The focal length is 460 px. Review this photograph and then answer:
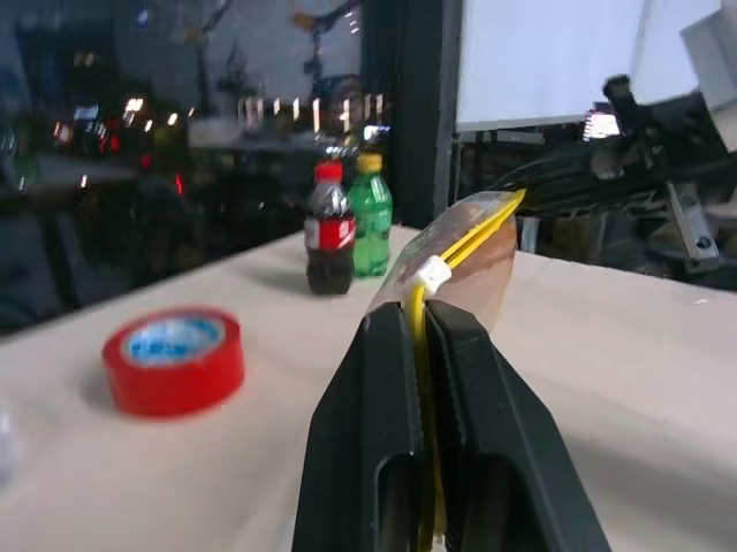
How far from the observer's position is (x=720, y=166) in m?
0.203

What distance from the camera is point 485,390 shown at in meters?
0.065

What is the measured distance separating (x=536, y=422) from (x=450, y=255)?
2.00 inches

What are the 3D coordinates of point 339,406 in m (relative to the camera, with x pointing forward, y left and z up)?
(0.068, 0.005, -0.018)

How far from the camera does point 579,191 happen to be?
0.220m

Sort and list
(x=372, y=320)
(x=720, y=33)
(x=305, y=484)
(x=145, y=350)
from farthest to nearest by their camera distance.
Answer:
(x=145, y=350) > (x=720, y=33) > (x=372, y=320) > (x=305, y=484)

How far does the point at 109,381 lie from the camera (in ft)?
1.215

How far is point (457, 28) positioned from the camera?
110.5 cm

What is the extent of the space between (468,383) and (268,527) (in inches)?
10.04

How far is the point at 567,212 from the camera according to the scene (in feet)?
0.736

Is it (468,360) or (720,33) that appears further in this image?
(720,33)

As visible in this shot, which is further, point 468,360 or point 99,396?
point 99,396

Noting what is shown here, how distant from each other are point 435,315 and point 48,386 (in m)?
0.425

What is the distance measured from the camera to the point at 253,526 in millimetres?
273

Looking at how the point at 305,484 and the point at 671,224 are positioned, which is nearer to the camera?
the point at 305,484

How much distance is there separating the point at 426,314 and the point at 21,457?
35.8 cm

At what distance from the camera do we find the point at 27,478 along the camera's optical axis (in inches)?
11.86

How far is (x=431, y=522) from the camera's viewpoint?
0.069 meters

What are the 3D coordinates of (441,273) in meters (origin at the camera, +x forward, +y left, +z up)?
(0.092, -0.014, 0.003)

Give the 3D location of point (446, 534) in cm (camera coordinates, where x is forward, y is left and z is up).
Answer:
(6.9, -1.1, -3.7)

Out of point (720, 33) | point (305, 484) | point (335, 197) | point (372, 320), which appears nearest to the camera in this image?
point (305, 484)

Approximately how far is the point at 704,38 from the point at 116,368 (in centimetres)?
41.1

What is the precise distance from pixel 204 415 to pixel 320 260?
0.240 metres
